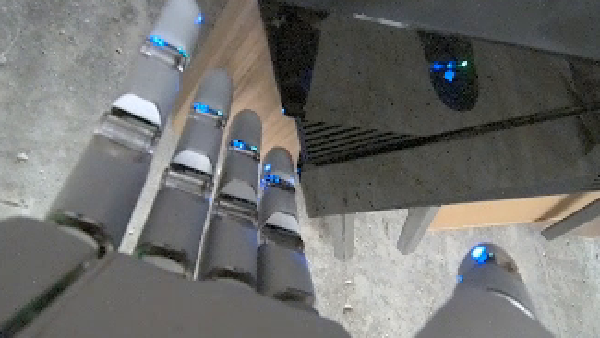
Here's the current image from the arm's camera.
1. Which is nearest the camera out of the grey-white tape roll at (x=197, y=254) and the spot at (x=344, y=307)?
Not found
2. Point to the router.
(x=556, y=69)
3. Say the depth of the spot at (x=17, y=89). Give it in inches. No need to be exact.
11
